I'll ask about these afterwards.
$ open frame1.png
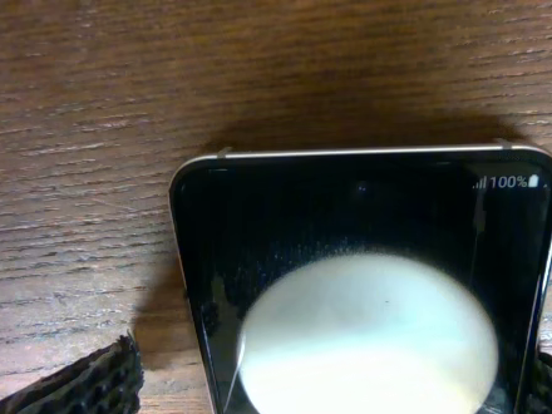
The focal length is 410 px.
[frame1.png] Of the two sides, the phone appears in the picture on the right.
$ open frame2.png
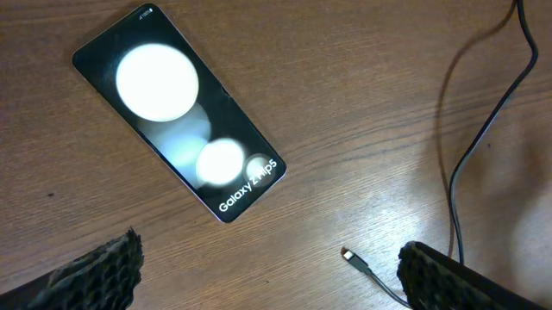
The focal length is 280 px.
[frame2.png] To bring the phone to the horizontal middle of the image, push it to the right.
